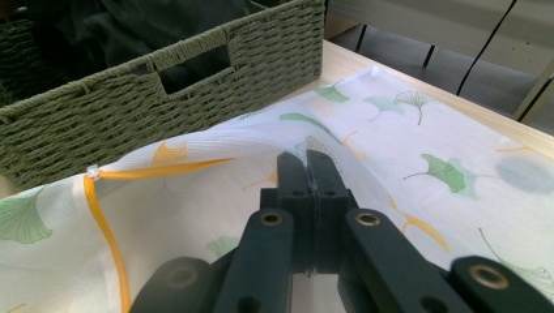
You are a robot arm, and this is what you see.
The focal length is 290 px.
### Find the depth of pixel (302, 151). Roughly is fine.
12 cm

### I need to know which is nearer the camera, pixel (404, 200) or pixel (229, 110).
pixel (404, 200)

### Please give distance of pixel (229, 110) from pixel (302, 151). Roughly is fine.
25 cm

